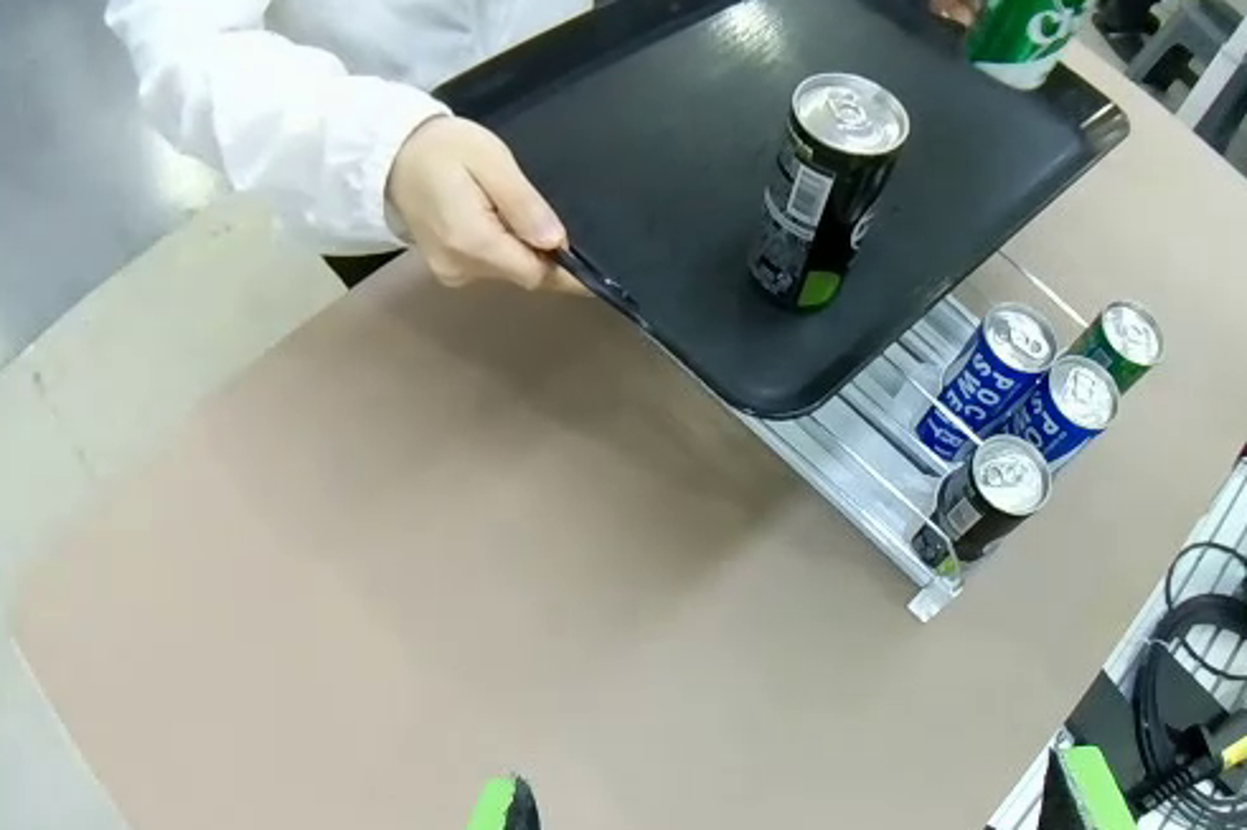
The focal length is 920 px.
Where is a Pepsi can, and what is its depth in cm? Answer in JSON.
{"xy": [1006, 354], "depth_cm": 54.5}
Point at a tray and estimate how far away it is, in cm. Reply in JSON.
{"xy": [646, 112], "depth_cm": 54.3}
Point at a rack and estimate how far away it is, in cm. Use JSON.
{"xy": [859, 455], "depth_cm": 65.5}
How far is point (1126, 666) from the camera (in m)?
0.794
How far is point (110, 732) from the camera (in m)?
0.507
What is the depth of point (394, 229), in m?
0.469
